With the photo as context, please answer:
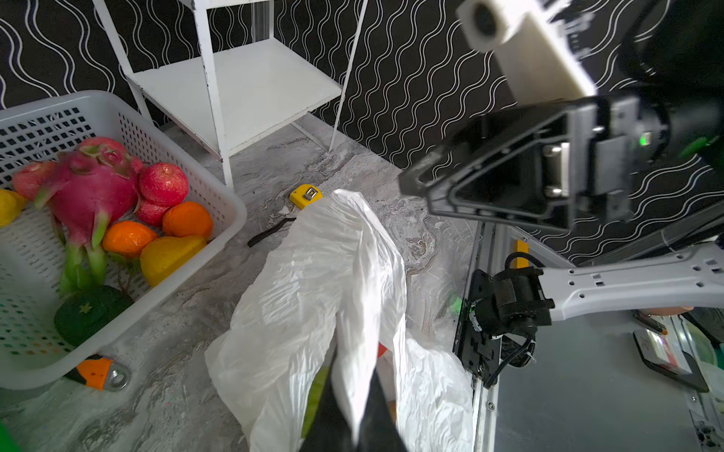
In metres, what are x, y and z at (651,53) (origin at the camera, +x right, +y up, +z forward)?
(0.177, 0.088, 0.151)

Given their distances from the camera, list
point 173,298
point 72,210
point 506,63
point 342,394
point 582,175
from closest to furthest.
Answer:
point 342,394 < point 582,175 < point 506,63 < point 72,210 < point 173,298

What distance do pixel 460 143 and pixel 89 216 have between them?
0.443 meters

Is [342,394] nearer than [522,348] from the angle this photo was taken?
Yes

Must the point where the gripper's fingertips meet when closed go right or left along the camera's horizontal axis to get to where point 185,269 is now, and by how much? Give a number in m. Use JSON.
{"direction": "left", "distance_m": 0.204}

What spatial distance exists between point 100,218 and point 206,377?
0.786ft

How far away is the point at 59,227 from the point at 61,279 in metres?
0.066

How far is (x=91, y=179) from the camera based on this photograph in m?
0.315

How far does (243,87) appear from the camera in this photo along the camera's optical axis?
1.405ft

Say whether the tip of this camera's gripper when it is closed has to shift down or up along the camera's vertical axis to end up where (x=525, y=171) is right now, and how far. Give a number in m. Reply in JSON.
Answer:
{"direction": "up", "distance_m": 0.072}

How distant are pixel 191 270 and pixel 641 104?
42.1 cm

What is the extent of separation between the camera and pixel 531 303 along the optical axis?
359mm

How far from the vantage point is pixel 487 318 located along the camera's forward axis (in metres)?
0.444

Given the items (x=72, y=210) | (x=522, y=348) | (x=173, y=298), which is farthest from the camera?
(x=522, y=348)

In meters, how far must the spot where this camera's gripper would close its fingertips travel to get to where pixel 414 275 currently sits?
0.444

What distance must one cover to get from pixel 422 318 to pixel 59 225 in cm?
55.6

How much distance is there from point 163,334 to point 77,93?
0.378 metres

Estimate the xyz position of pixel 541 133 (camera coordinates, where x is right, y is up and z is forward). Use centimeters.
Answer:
(9.7, 3.8, 13.2)

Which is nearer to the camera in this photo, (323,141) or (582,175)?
(582,175)

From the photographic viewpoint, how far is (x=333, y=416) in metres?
0.060

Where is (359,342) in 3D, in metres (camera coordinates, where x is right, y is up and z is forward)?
(0.001, -0.039, 0.080)

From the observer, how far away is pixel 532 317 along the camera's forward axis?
0.365 meters

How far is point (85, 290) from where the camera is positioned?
306mm

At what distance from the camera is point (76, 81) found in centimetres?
40.8

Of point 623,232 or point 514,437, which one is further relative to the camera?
point 623,232

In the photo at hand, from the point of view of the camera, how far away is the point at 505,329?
41.4 centimetres

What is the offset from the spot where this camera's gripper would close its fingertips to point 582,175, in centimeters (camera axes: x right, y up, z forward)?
(12.3, 6.9, 4.1)
